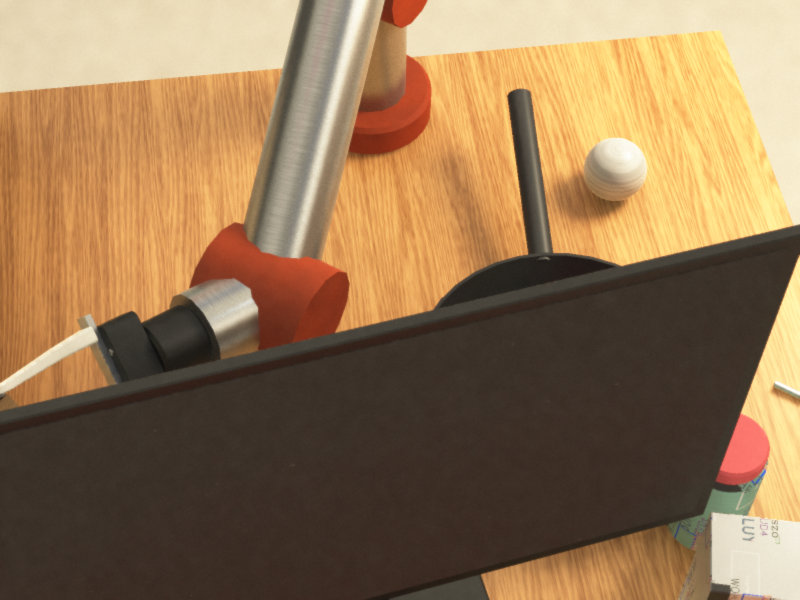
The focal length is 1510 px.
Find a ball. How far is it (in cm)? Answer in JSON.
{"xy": [615, 169], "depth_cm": 133.2}
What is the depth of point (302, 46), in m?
1.18
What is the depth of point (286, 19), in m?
2.56
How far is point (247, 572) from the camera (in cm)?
93.7
